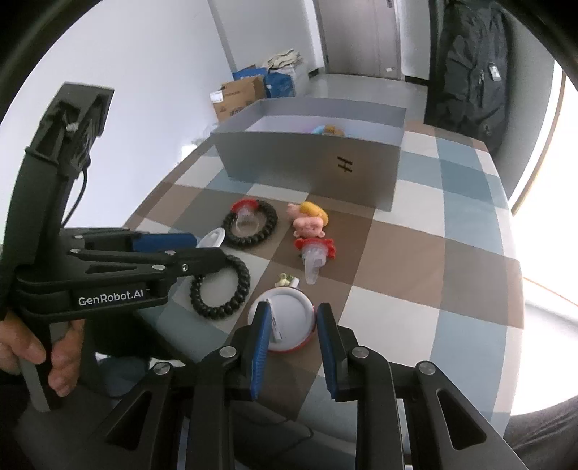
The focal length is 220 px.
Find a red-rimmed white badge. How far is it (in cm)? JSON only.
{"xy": [289, 311], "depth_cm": 12.6}
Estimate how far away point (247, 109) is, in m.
0.223
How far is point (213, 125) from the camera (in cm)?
104.8
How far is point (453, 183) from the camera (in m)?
0.182
